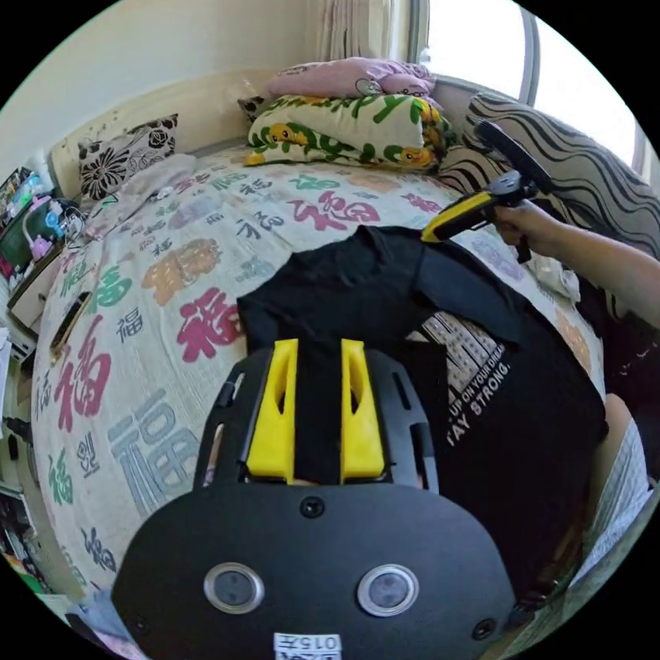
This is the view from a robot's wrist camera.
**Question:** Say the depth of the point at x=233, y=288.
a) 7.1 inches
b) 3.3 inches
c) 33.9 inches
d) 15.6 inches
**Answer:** d)

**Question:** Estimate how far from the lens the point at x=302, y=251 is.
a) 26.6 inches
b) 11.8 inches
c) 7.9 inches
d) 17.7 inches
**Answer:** d)

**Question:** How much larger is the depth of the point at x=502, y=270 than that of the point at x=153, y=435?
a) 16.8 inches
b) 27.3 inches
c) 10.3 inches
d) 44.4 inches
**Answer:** c)

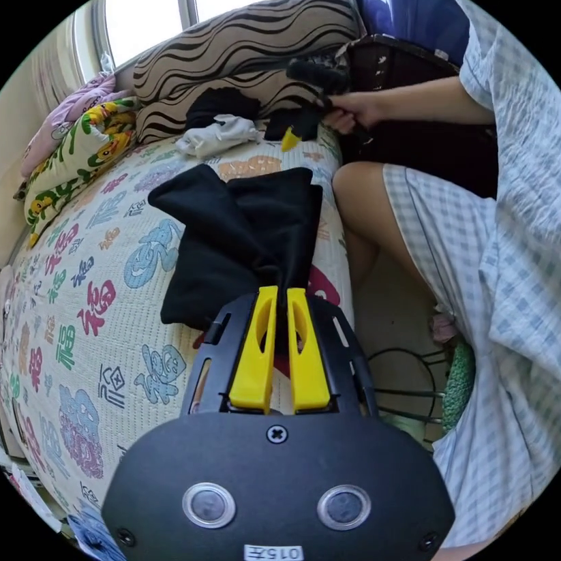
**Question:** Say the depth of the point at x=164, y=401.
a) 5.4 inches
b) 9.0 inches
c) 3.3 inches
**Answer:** b)

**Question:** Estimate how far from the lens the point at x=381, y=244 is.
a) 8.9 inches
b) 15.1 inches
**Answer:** b)

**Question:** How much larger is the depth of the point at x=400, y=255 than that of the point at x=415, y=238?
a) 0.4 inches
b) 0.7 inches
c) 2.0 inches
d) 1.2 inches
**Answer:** c)

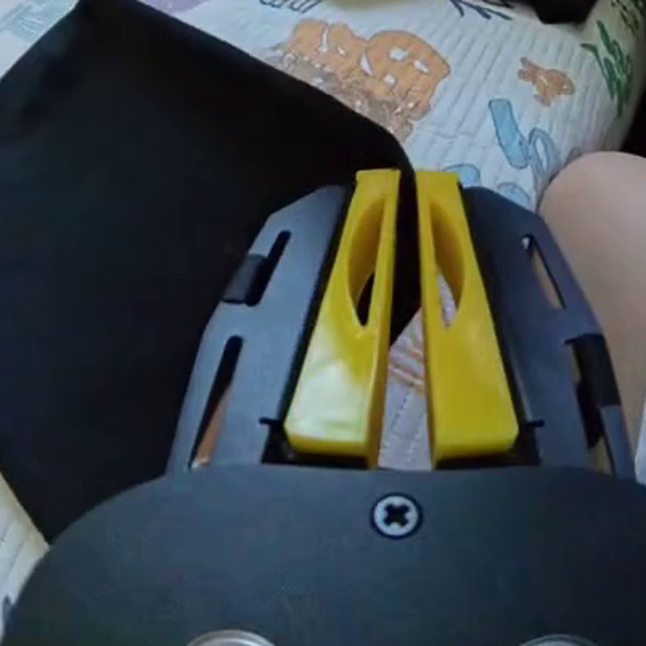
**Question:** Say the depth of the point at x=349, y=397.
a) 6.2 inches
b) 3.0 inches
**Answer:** b)

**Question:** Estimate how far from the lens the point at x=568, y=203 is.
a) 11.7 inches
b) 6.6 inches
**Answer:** a)

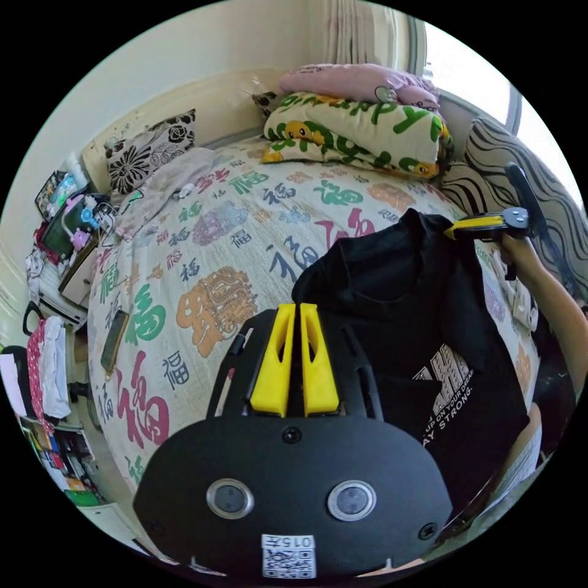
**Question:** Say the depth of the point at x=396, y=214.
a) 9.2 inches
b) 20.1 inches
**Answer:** b)

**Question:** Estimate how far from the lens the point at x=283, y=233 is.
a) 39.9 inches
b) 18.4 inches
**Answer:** b)

